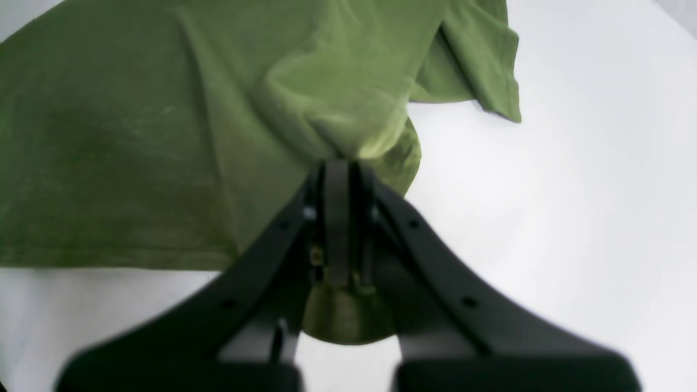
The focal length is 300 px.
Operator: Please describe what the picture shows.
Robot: A dark gripper reaches in from the bottom of the view toward a rumpled olive-green garment spread over a plain white surface.
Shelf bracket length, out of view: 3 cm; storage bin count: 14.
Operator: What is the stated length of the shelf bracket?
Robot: 3 cm
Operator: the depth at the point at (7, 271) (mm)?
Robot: 194 mm
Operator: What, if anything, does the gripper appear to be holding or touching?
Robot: The gripper appears to be grasping a piece of olive-green cloth.
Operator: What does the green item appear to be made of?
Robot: Soft woven or knitted fabric
